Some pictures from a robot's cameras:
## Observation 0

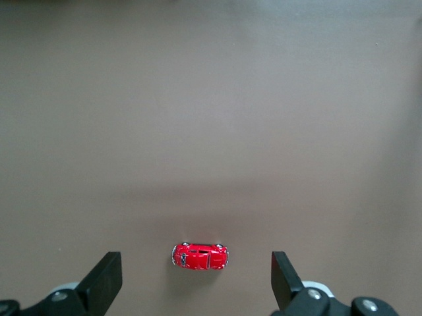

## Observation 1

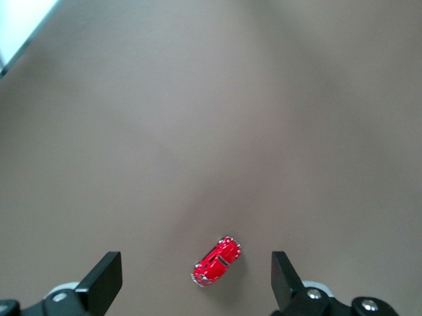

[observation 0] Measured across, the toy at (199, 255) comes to 1.9 inches.
